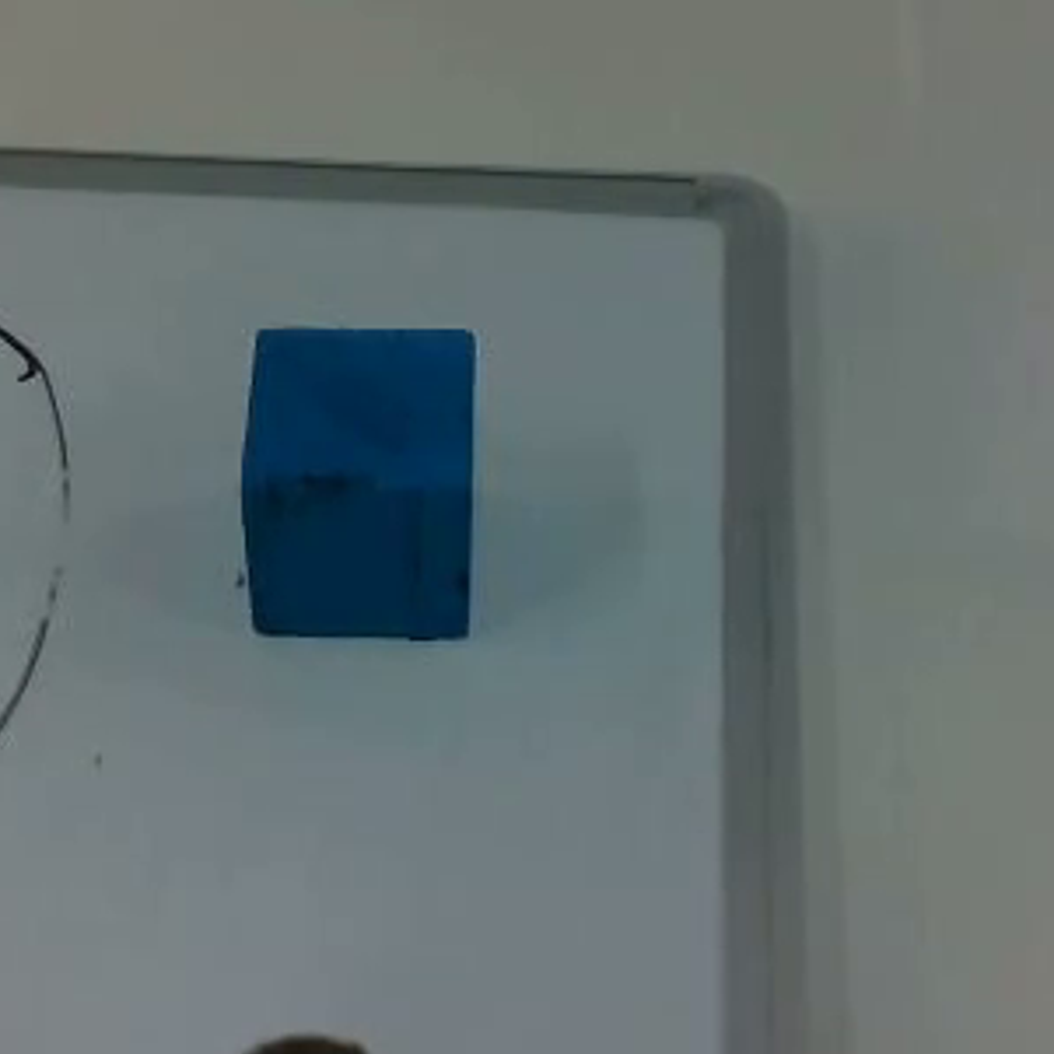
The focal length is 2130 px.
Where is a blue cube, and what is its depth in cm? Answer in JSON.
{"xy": [362, 414], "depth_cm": 45.0}
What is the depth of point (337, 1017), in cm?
41.2
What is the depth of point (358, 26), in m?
0.638
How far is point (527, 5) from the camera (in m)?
0.646
